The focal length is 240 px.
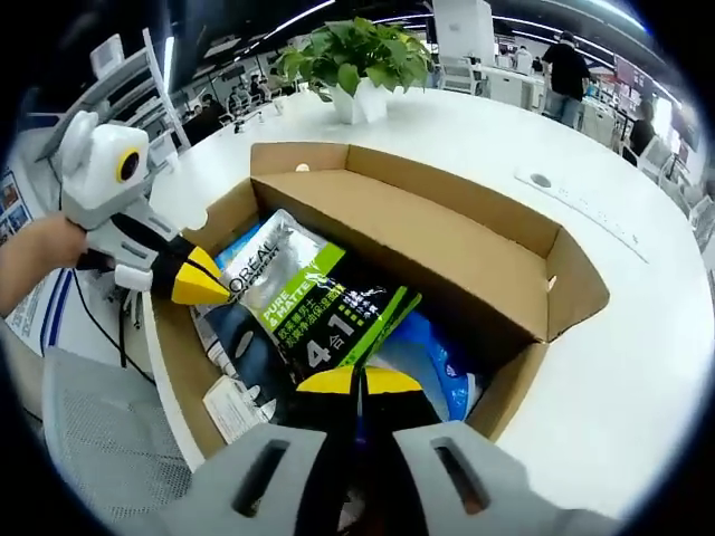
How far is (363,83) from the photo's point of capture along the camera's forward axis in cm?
42.7

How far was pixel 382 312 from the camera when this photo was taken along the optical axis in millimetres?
134

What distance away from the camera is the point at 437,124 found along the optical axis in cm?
46.9

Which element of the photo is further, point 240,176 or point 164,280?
point 240,176

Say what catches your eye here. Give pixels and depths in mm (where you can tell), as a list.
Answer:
- table (626, 369)
- grey chair (95, 441)
- open brown cardboard box (581, 279)
- small white carton (232, 408): 106 mm
- blue pack (436, 357): 120 mm
- potted plant (358, 61): 371 mm

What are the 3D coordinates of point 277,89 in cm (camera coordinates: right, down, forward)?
(-187.1, -404.2, 411.8)

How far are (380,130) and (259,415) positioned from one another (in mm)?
557

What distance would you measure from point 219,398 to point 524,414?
0.217m

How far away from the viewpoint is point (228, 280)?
174mm

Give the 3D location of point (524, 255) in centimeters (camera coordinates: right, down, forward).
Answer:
(15.0, -0.8, 17.5)

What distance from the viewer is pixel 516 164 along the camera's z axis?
32.1cm

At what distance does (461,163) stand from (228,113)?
585.1cm

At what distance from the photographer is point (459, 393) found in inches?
4.21

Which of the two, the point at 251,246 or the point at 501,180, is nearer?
the point at 251,246

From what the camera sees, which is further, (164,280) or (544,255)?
(544,255)

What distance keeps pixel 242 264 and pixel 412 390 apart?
16.1 cm

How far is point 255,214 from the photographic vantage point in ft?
0.834

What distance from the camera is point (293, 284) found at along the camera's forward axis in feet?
0.515
